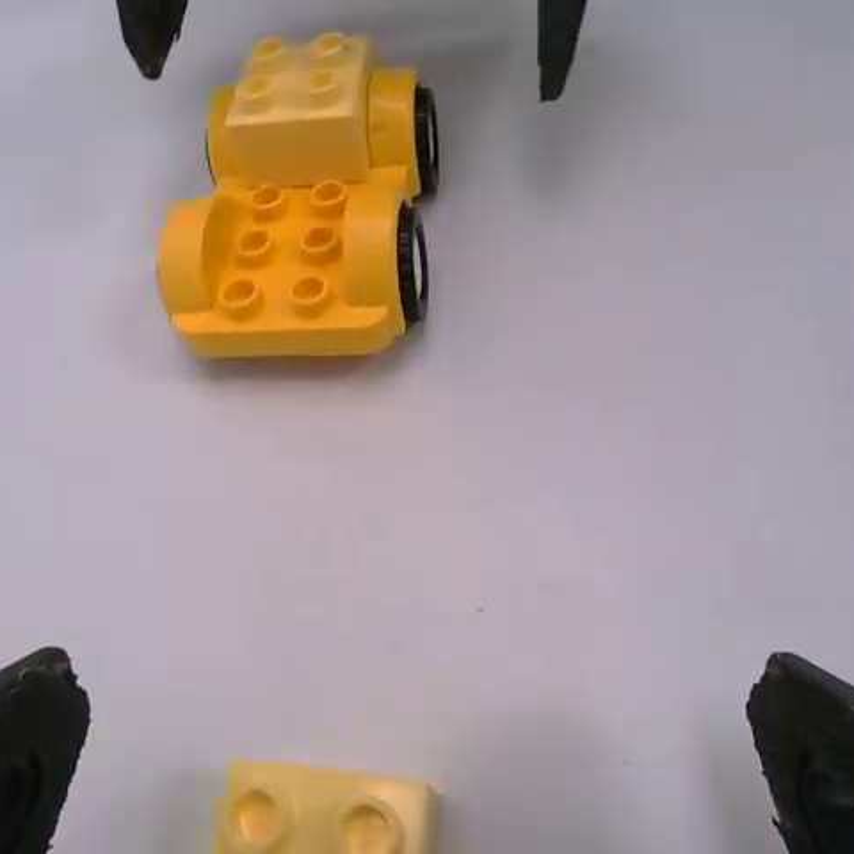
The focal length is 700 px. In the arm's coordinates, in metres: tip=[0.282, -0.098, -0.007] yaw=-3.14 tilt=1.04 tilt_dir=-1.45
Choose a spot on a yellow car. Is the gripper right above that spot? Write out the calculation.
Yellow car: at (283, 265)
Spot straight below the gripper: (453, 731)
Offset right in the picture ≈ -0.033 m
Offset up in the picture ≈ 0.099 m
Picture right, in the arm's axes = (cos(yaw), sin(yaw)) = (cos(-3.14), sin(-3.14)) = (-1.000, -0.002)
Picture up, in the arm's axes = (-sin(yaw), cos(yaw)) = (0.002, -1.000)
Move = offset right · picture right + offset up · picture up = -0.033 · (-1.000, -0.002) + 0.099 · (0.002, -1.000) = (0.033, -0.099) m
New position = tip + move = (0.282, -0.098) + (0.033, -0.099) = (0.315, -0.197) m
Distance to move = √(0.033² + (-0.099)²) = 0.104 m
Lined up (within 0.02 m)? 0.104 ≥ 0.02, so no
